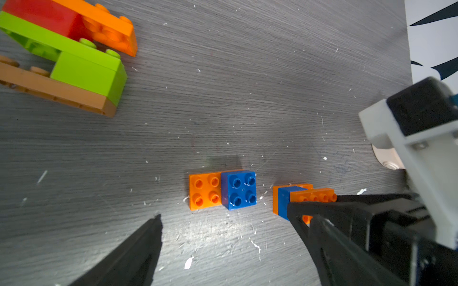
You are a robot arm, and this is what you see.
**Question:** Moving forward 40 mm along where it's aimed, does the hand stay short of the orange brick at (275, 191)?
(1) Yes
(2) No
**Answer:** (1)

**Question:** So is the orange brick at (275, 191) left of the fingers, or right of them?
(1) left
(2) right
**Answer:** (2)

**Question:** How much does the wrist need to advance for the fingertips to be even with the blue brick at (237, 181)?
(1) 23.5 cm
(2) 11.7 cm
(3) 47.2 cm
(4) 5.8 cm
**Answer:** (4)

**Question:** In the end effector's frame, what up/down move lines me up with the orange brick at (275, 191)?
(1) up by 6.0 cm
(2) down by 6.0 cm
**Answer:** (2)

